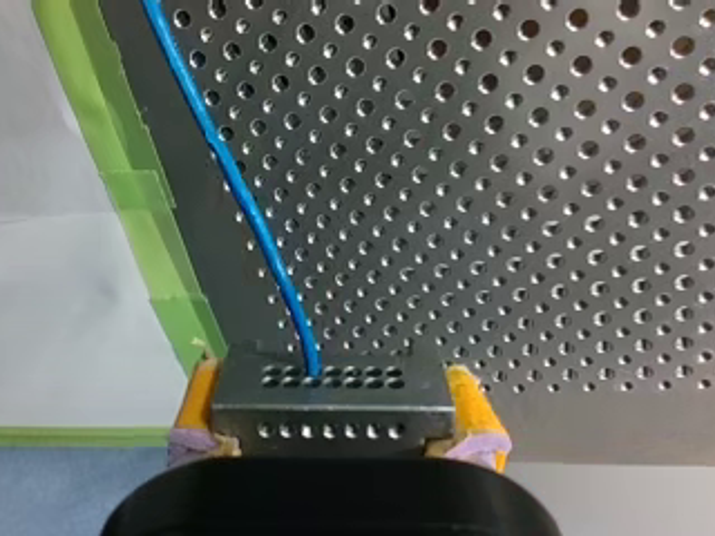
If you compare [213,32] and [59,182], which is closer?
[213,32]

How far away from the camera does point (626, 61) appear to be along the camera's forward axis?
11.90 inches

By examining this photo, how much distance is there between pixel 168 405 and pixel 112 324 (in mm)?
83

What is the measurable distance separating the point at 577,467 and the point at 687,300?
5.93 inches

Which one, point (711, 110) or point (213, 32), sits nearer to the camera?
point (711, 110)

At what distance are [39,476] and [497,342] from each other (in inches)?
19.98

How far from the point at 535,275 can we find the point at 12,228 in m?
0.345

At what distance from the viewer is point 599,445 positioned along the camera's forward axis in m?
0.429

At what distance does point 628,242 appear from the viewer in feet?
1.140

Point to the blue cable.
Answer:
[229,168]

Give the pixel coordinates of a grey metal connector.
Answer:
[331,391]

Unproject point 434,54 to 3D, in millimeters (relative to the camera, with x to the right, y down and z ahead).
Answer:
(35, -99, 317)

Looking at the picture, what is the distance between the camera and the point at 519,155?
1.097ft

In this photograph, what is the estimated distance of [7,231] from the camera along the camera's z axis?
1.503ft

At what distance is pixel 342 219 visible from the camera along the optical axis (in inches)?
14.86

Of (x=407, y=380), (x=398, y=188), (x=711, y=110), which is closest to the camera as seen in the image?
(x=407, y=380)

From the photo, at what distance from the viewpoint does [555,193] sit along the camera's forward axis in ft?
1.128

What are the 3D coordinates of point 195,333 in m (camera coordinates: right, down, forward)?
(-0.111, 0.045, 0.456)

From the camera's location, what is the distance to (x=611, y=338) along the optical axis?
0.382 metres
